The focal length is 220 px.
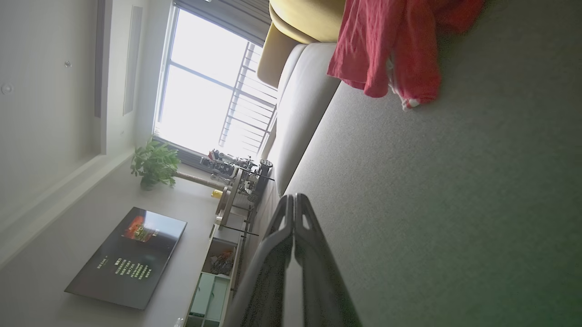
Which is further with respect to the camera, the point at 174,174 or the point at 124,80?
the point at 174,174

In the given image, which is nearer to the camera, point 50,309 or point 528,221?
point 528,221

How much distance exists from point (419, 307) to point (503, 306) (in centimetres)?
5.1

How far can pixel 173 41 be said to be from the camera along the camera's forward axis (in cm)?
358.0

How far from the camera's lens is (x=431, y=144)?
171 millimetres

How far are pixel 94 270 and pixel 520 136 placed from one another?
336.3cm

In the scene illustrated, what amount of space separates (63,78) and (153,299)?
255.5 cm

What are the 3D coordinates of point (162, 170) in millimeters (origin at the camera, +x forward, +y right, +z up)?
(3688, -2140, 189)

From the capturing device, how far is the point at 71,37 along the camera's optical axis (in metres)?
2.149

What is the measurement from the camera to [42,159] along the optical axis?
2329mm

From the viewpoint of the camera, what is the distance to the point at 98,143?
10.270 feet

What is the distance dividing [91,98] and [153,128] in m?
1.132

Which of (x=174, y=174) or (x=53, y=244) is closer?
(x=53, y=244)

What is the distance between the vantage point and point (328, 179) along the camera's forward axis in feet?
1.078

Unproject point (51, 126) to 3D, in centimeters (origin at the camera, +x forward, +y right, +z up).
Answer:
(230.8, -259.9, 59.7)

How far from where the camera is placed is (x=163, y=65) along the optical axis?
11.535 ft

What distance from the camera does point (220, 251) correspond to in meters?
2.943

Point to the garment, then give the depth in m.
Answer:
[390, 50], 0.192 m
